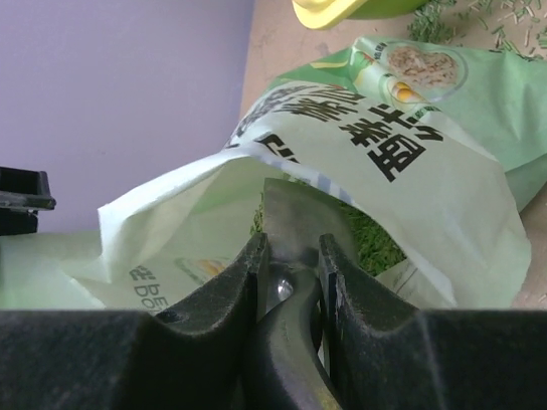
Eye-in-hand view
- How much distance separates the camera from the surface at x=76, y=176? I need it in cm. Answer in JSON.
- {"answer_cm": 69.1}
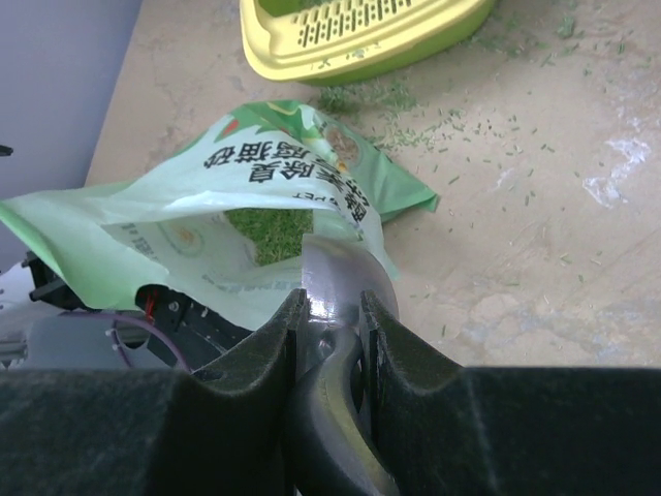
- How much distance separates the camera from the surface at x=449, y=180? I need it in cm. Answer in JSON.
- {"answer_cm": 40.6}
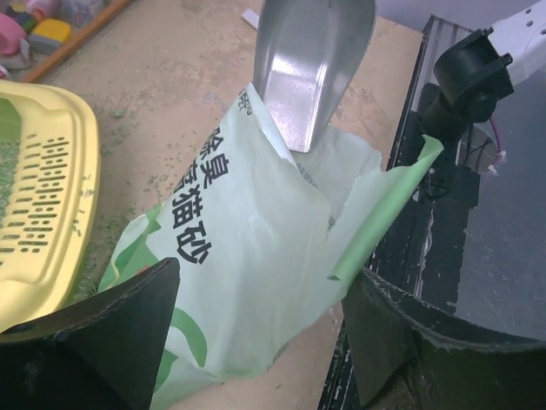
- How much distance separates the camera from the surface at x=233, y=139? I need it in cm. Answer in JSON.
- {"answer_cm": 24.2}
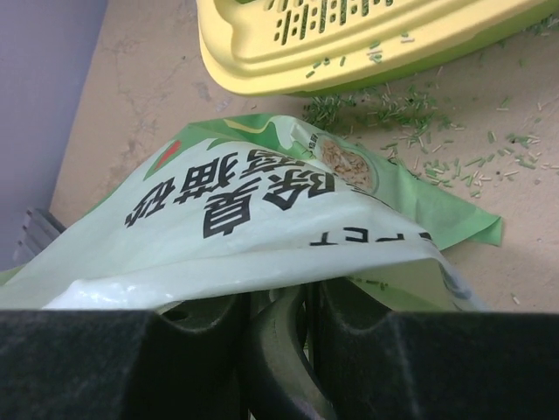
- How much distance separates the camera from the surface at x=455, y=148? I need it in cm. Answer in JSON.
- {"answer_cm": 24.0}
